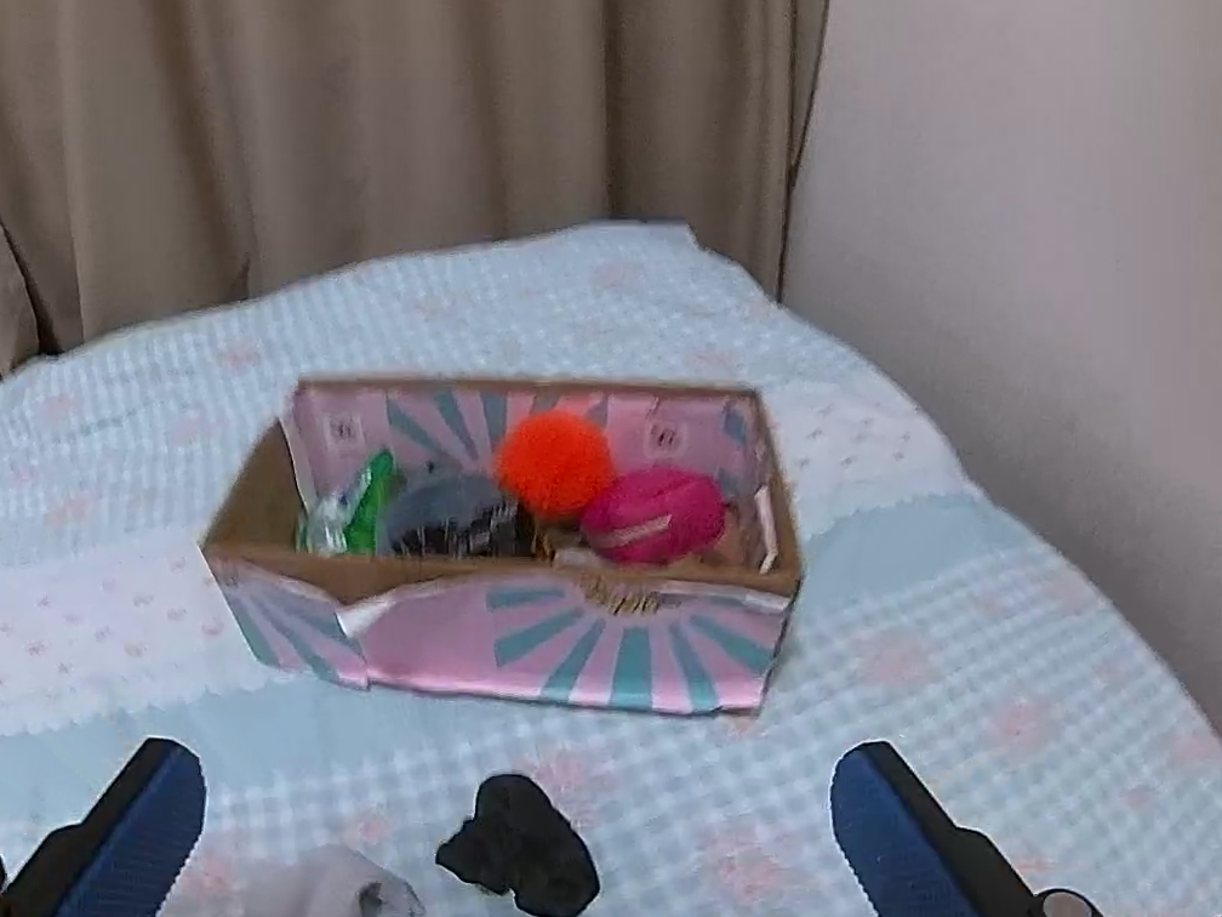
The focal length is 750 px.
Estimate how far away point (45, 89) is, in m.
0.65
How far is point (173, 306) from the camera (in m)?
0.85
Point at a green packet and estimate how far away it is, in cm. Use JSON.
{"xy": [358, 507], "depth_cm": 46.6}
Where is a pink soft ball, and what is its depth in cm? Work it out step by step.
Position in the image: (655, 517)
Endpoints: (581, 515), (726, 515)
Size in the image = 726 - 581 = 145 px
Physical size ~ 8.3 cm
Depth = focal length * physical size / size in the image = 750 * 8.3 / 145 = 42.9 cm
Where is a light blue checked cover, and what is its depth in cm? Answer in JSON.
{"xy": [1038, 791], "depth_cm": 32.1}
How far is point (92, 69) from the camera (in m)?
0.60
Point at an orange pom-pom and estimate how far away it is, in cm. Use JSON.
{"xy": [553, 459], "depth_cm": 44.8}
